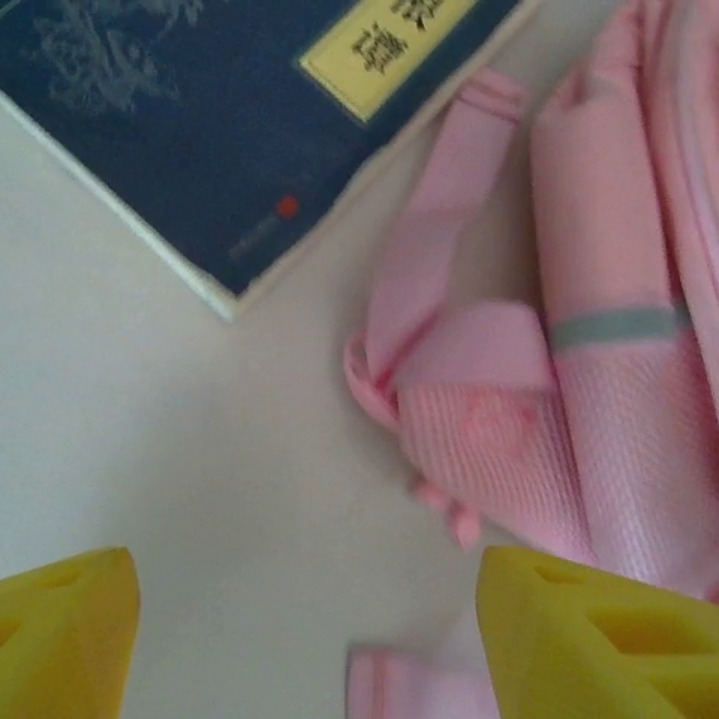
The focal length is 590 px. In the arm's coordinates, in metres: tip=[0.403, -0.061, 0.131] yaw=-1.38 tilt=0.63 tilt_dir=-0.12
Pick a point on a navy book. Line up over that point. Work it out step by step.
Navy book: at (192, 135)
Going straight down, the gripper lands at: (240, 499)
Gap right in the picture ≈ -0.018 m
Gap up in the picture ≈ 0.119 m
Picture right, in the arm's axes = (cos(yaw), sin(yaw)) = (cos(-1.38), sin(-1.38)) = (0.190, -0.982)
Picture up, in the arm's axes = (-sin(yaw), cos(yaw)) = (0.982, 0.190)
Move = gap right * picture right + gap up * picture up = -0.018 * (0.190, -0.982) + 0.119 * (0.982, 0.190) = (0.113, 0.040) m
Goal = tip + move = (0.403, -0.061) + (0.113, 0.040) = (0.516, -0.021) m
Length of the move = sqrt(0.113^2 + 0.040^2) = 0.120 m
Lined up to begin with (within 0.02 m)? 0.120 >= 0.02, so no
